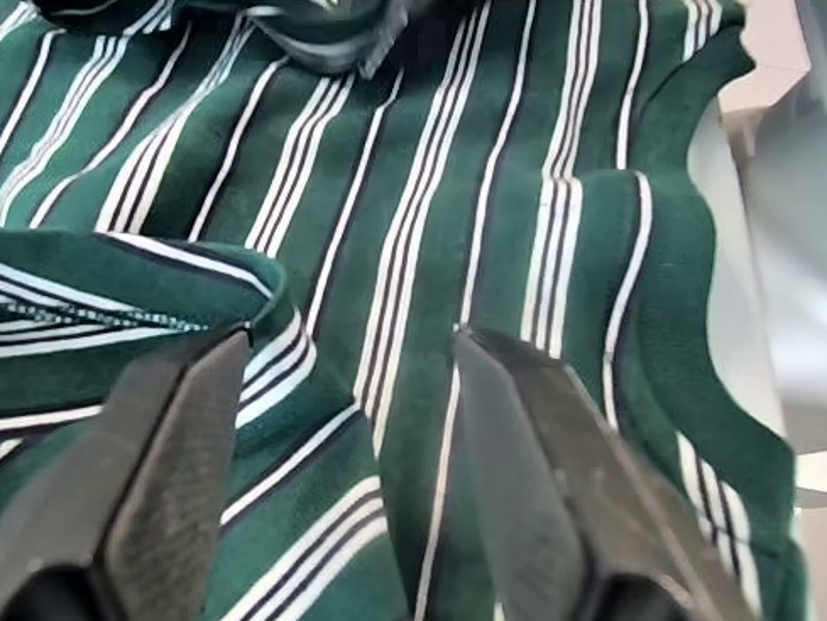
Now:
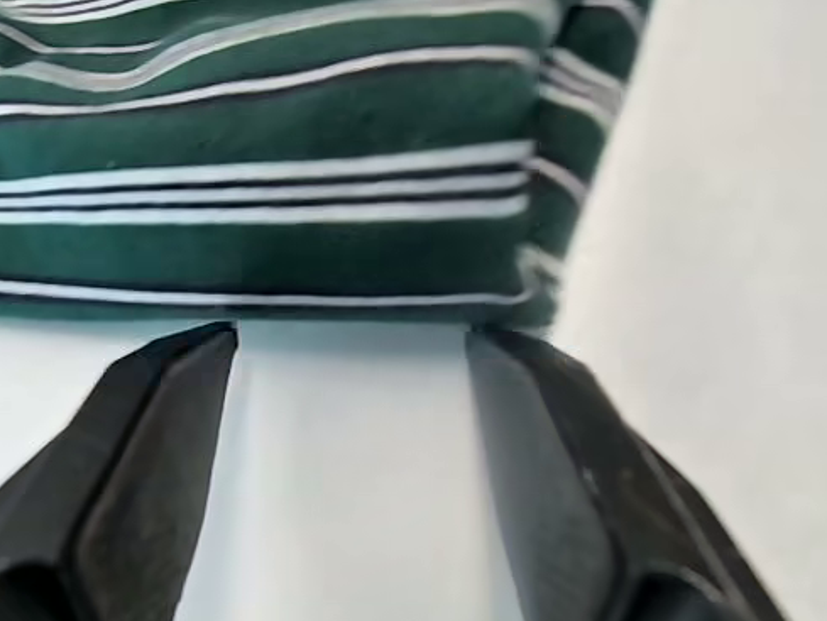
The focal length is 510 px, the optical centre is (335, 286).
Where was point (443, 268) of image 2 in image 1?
moved
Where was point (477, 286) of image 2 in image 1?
moved
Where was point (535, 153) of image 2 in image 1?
moved
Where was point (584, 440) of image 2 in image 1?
on the gripper
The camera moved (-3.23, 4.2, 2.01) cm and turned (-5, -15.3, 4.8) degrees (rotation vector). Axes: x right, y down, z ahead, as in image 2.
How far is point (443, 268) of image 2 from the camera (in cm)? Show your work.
In image 1: it moved, so can't triangulate
Depth ≈ 8.6 cm
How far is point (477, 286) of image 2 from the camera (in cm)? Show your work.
In image 1: it moved, so can't triangulate
Depth ≈ 8.6 cm
